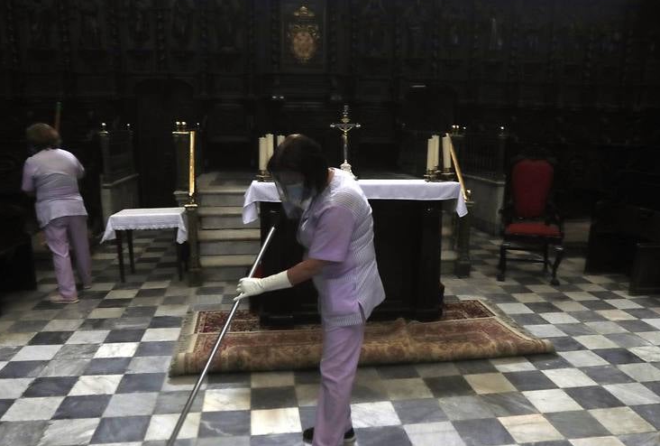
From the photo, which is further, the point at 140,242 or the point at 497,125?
the point at 497,125

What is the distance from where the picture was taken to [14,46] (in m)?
10.5

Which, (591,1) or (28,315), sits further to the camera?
(591,1)

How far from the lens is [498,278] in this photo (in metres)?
7.25

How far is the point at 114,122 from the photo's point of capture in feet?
33.2

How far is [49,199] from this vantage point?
19.8 ft

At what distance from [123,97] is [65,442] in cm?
844

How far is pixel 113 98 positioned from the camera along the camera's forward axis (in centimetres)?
1071

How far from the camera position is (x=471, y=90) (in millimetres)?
11768

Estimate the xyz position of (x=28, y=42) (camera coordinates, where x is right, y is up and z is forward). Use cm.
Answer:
(-547, 323, 1058)

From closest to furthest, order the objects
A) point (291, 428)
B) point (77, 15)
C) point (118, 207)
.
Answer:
point (291, 428), point (118, 207), point (77, 15)

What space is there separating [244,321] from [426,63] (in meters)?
7.96

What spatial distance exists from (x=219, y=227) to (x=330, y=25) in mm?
5350

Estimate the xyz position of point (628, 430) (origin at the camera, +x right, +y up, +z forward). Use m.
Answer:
(1.98, -1.38, 3.66)

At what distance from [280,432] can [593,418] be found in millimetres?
2143

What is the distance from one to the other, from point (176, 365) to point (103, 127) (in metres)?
6.62

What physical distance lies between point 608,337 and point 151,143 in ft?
28.5

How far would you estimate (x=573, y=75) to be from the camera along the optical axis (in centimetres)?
1212

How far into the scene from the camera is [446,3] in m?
11.7

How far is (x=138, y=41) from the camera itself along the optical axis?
1086 centimetres

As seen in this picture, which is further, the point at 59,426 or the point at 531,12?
the point at 531,12

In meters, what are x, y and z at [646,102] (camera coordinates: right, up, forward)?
(6.49, 2.43, 11.79)

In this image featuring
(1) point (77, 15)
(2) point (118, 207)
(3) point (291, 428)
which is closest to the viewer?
(3) point (291, 428)
